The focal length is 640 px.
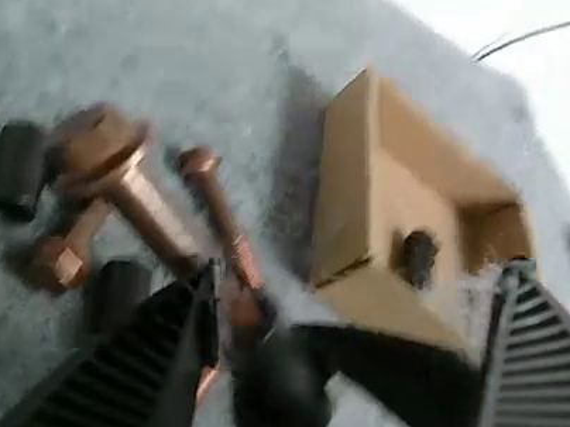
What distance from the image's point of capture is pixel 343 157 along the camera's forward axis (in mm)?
338

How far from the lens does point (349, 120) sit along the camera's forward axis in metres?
0.36

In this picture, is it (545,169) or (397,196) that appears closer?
(397,196)

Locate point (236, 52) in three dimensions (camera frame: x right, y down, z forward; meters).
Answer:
(-0.028, -0.091, 0.357)

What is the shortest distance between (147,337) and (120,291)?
10.3cm

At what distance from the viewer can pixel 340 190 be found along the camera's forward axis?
320mm

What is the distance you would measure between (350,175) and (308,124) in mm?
65

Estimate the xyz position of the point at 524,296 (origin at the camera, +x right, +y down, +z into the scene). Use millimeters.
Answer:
(41, 14, 111)

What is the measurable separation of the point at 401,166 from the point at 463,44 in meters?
0.31

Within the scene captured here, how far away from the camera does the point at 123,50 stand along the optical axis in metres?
0.29

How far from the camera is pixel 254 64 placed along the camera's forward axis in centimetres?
36.4

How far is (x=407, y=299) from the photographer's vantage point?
0.28m

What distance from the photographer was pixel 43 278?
0.20 metres

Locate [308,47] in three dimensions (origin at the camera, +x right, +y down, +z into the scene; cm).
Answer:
(1.6, -11.2, 42.6)

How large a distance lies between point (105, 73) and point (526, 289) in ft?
0.70

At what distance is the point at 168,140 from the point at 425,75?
1.120 ft

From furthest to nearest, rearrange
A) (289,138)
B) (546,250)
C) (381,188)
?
(546,250)
(381,188)
(289,138)

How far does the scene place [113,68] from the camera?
278mm

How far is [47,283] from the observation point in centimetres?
19.8

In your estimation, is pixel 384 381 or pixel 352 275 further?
pixel 352 275

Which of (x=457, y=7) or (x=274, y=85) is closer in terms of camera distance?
(x=274, y=85)

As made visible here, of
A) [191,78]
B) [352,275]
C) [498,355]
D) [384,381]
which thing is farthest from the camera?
[191,78]

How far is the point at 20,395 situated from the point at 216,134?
0.16 meters
